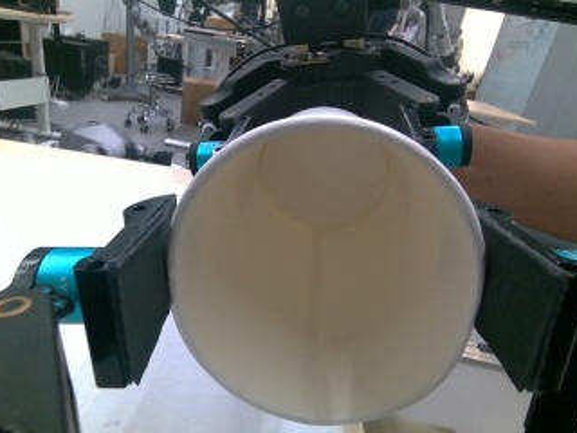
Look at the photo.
[request] Quick one: depth of point 197,300?
1. 20 cm 2. 9 cm
[reply] 2. 9 cm
[request] How do point 527,35 and point 428,350 compare, which is closer to the camera?
1. point 428,350 2. point 527,35
[reply] 1. point 428,350
[request] I need to know if point 197,386 is closer than 9 cm to the camera.
1. Yes 2. No
[reply] 2. No
[request] Checking: how far is point 518,361 from my camera right now?
1. 7 cm 2. 5 cm 3. 15 cm 4. 11 cm
[reply] 1. 7 cm
[request] 590 cm: is point 503,83 farther than that from the camera?
1. No 2. Yes
[reply] 1. No
[request] Tell me how far into the scene point 507,100 sits, measured from the camera.
1. 616 cm 2. 324 cm 3. 1170 cm
[reply] 2. 324 cm
[request] In three-dimensional space, how far apart are point 527,35 and point 503,83?
1. 38 cm 2. 80 cm
[reply] 1. 38 cm
[request] Can you estimate how far point 518,361 is from point 197,386?
1. 19 cm 2. 10 cm 3. 2 cm 4. 5 cm
[reply] 1. 19 cm
